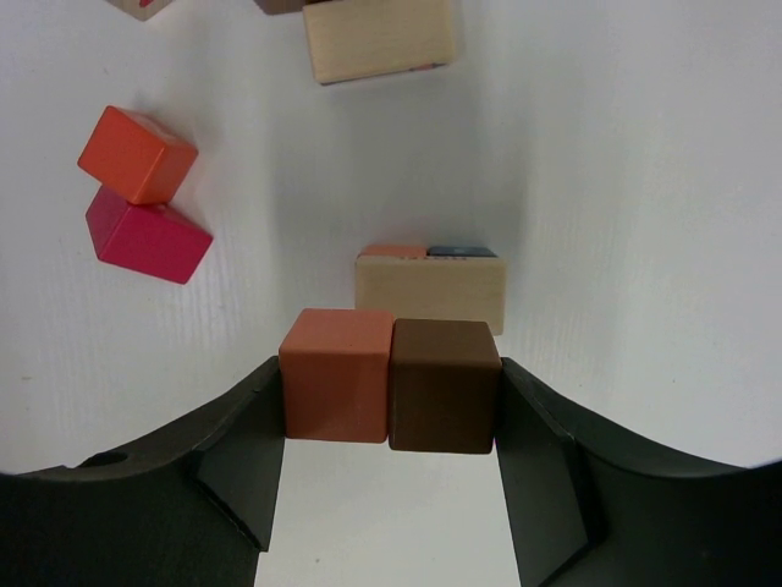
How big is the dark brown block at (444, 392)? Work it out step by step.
Physical size ≈ 3.8 cm
Edges: (442, 452), (448, 321)
Apparent size = sqrt((448 - 442)^2 + (452 - 321)^2) = 131 px
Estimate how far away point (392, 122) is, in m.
0.217
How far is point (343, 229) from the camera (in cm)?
22.9
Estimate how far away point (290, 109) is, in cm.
21.7
